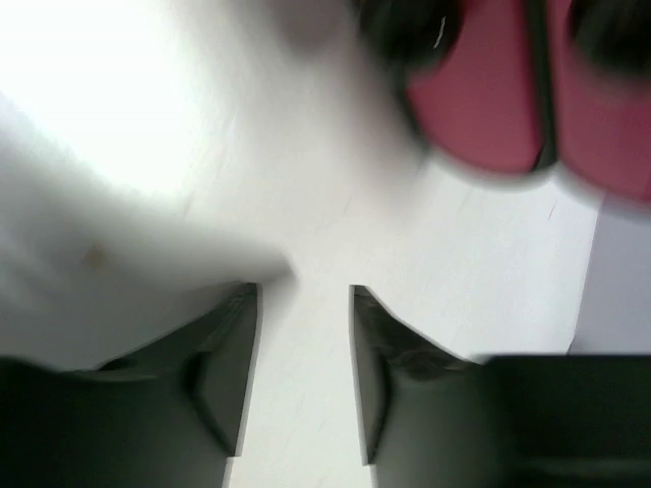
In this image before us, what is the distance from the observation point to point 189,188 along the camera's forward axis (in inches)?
4.86

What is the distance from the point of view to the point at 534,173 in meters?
0.151

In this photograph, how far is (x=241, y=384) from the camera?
0.114 meters

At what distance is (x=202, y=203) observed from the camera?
12.8 cm

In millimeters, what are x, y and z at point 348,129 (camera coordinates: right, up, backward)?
(12, 48, -163)

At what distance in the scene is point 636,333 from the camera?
67.0cm

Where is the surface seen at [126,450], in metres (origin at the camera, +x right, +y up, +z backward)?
(-0.026, -0.028, -0.055)

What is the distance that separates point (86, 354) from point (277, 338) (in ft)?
0.248

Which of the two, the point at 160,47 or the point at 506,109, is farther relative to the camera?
the point at 506,109

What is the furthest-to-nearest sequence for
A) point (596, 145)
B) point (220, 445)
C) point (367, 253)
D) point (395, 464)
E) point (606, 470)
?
point (367, 253), point (596, 145), point (220, 445), point (395, 464), point (606, 470)

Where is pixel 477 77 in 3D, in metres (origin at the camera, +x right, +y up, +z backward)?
(0.053, 0.056, -0.130)

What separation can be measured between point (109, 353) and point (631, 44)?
0.497 ft

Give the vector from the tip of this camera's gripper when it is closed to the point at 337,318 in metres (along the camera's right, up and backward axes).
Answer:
(0.015, -0.018, -0.050)

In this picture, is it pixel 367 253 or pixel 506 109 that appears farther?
pixel 367 253

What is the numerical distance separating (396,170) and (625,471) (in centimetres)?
17.5

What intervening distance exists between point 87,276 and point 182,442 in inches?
2.53

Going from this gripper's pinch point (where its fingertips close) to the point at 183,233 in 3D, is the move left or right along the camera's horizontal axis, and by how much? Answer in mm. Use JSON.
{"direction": "left", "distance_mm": 37}

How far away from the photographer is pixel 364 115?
16.8cm

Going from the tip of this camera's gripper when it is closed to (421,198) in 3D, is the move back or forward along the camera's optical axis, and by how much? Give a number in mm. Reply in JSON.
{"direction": "forward", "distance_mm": 70}

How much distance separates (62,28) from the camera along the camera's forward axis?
0.293 feet

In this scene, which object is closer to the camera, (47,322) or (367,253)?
(47,322)

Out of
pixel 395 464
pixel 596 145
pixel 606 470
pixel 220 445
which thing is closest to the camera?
pixel 606 470

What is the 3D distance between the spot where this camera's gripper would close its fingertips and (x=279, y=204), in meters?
0.034

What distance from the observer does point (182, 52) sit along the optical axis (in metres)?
0.109

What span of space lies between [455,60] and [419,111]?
33mm

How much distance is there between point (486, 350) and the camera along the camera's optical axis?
38.7 centimetres

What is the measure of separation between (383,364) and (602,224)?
0.627 m
